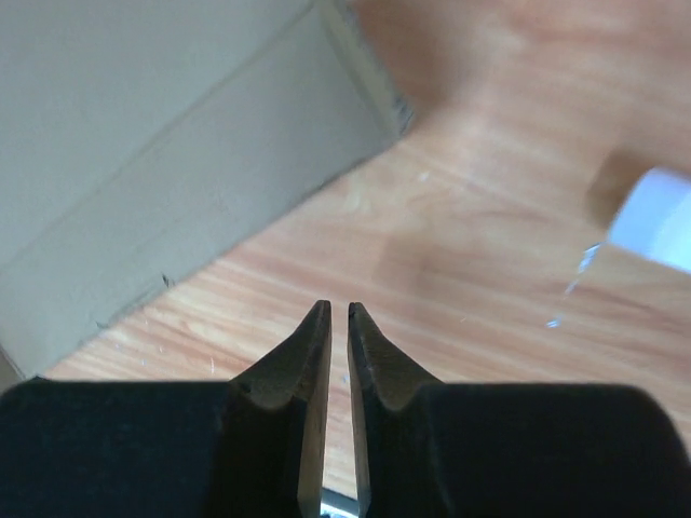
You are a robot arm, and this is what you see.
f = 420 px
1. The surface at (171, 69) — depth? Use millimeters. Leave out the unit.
173
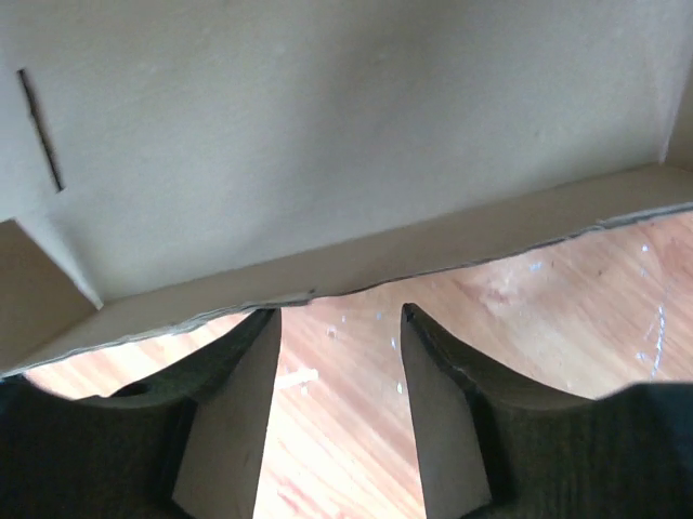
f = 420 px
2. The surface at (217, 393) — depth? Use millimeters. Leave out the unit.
76
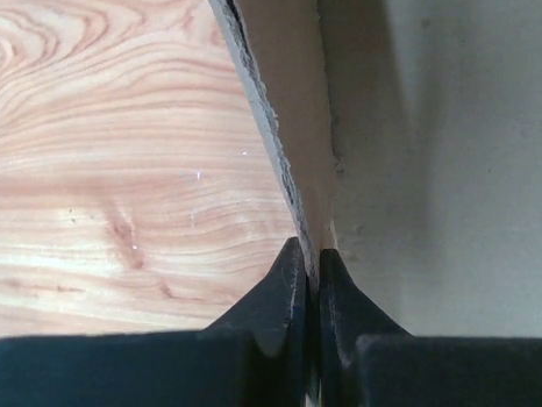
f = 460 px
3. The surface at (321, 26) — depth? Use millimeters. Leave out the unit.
148
